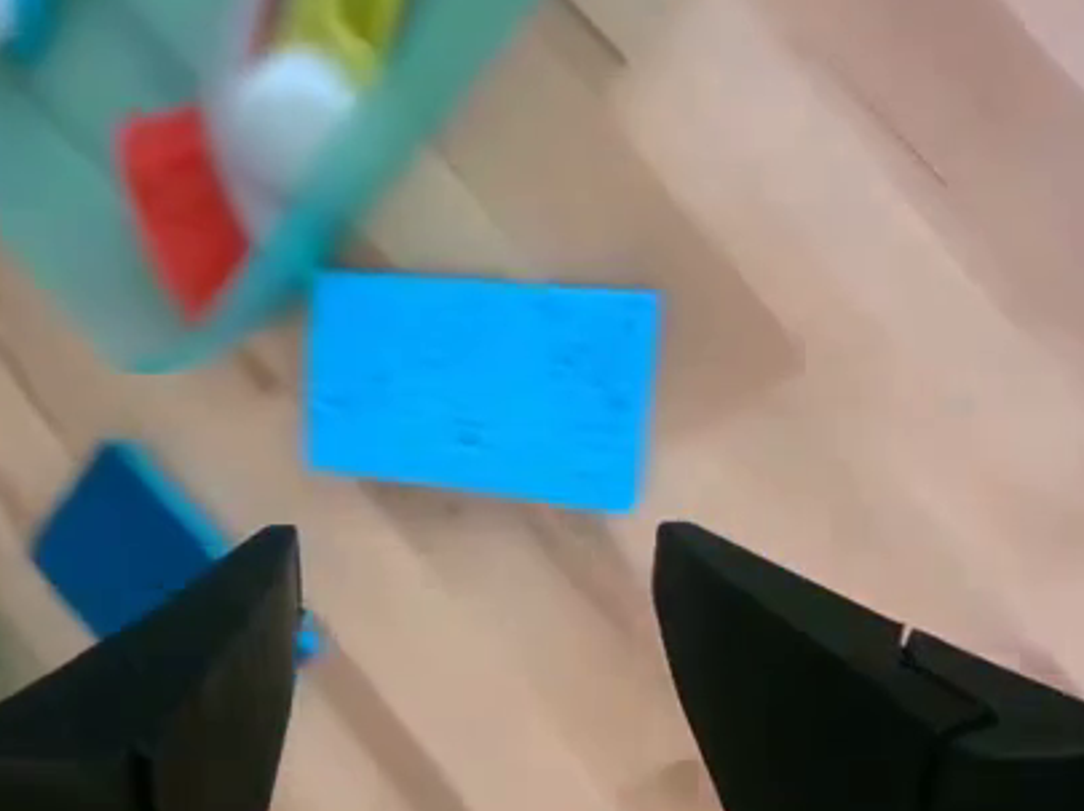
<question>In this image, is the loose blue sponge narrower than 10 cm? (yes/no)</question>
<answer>Yes</answer>
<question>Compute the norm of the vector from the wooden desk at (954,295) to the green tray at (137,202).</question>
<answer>It comes to 22.8 cm.</answer>
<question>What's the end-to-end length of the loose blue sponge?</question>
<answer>It's 10.6 cm long.</answer>
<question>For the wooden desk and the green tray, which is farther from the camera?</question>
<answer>Looks like the green tray.</answer>
